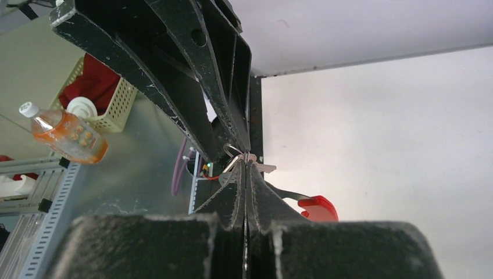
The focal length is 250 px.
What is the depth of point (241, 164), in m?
0.14
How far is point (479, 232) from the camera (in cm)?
42.2
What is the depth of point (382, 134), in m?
0.55
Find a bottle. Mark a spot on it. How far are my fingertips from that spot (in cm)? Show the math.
Where the fingertips would meet: pixel (245, 168), depth ~ 14.9 cm
Bottle: pixel (59, 130), depth ~ 55.0 cm
Ahead = object depth - fingertip depth = 55.0 - 14.9 = 40.1 cm
Right of the fingertips ~ -41.8 cm
Down from the fingertips ~ -3.7 cm
Straight-line distance = sqrt(ahead**2 + right**2 + down**2) = sqrt(40.1**2 + (-41.8)**2 + (-3.7)**2) = 58.0 cm
